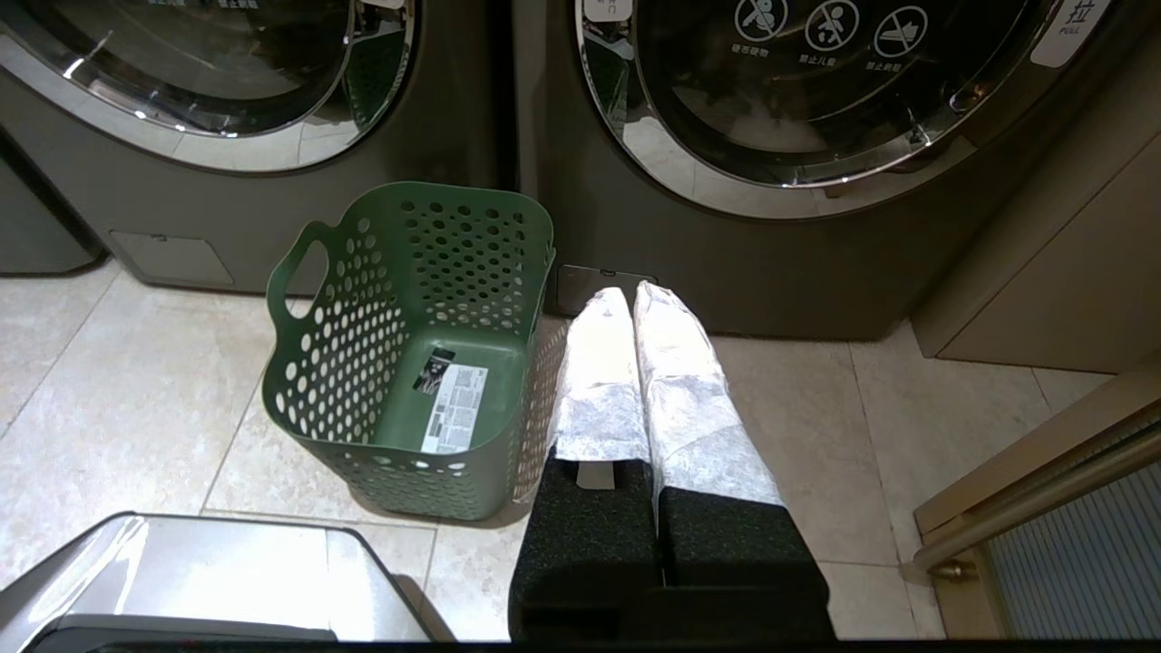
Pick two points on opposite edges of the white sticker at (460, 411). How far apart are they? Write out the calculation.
True size ≈ 6.9 cm
Endpoints: (434, 405), (476, 416)
Size in the image = √((476 − 434)² + (416 − 405)²) = 43 px
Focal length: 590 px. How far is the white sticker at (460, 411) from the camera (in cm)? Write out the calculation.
Distance = focal length × true size ÷ size in the image = 590 × 6.9 ÷ 43 = 94.7 cm
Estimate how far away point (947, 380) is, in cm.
103.0
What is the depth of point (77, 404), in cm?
90.1
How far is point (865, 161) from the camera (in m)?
0.732
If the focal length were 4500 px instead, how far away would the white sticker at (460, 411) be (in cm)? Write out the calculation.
Distance = focal length × true size ÷ size in the image = 4500 × 6.9 ÷ 43 = 722.1 cm
